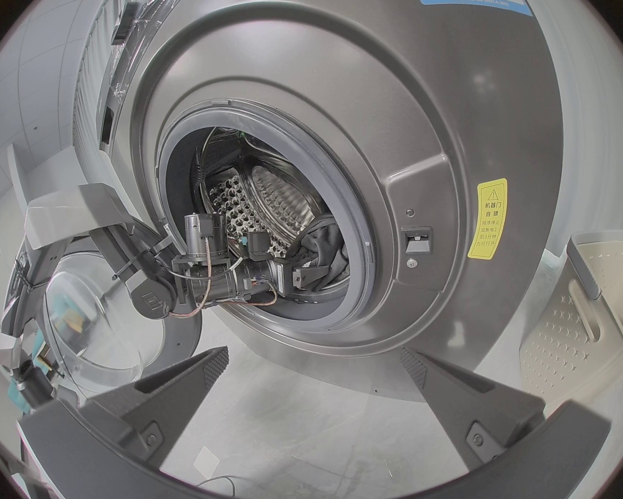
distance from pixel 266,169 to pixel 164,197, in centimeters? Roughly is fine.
Around 31 cm, point to point.
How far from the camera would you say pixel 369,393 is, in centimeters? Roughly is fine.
It's 39 cm away.
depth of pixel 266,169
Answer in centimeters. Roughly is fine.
About 48 cm from the camera.
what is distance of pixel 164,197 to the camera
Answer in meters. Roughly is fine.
Estimated at 0.22 m.
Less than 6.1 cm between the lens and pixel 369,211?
no
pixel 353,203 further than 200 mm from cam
no
